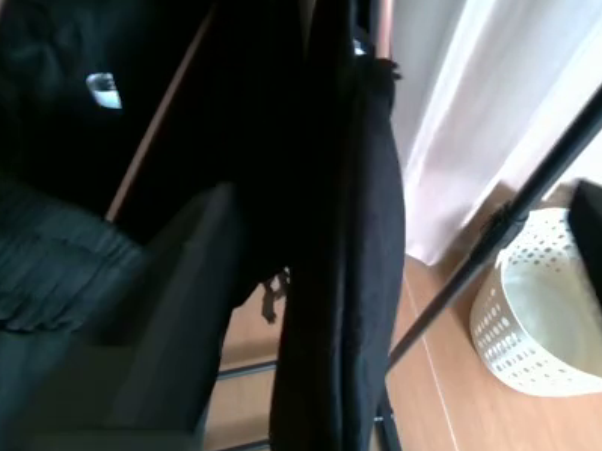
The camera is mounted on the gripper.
(1) Next: the spot at (x=462, y=20) or the spot at (x=531, y=312), which is closer to the camera? Answer in a sentence.
Solution: The spot at (x=462, y=20) is in front.
(2) Depth reading at the spot at (x=403, y=20)? Roughly is fine. Answer in a sentence.
Solution: Its depth is about 55 centimeters.
(3) Estimate the real-world distance between the spot at (x=462, y=20) and the spot at (x=403, y=20). Roughly is fine. Tell me briefly.
Solution: Somewhere around 7 centimeters.
(4) depth from camera for the spot at (x=495, y=18)
Roughly is fine. Answer in a sentence.
Solution: I'd say 63 centimeters.
